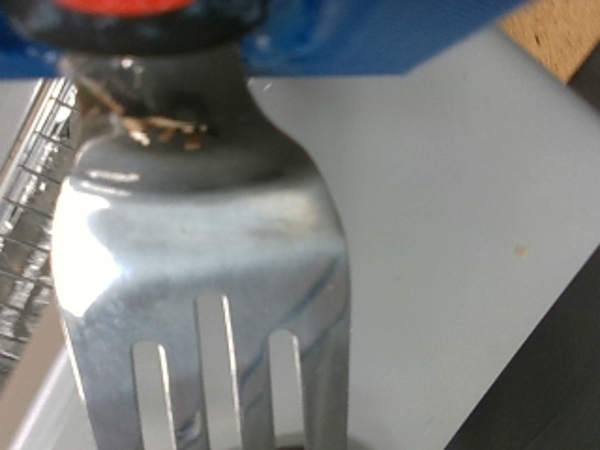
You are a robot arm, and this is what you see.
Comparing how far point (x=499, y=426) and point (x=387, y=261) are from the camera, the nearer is point (x=387, y=261).
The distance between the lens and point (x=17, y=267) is 12.9 inches.
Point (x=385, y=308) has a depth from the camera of 8.9 inches.
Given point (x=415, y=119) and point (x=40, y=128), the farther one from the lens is point (x=40, y=128).
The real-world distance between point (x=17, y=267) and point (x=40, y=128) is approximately 3.3 inches.
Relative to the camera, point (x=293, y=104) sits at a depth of 7.0 inches.
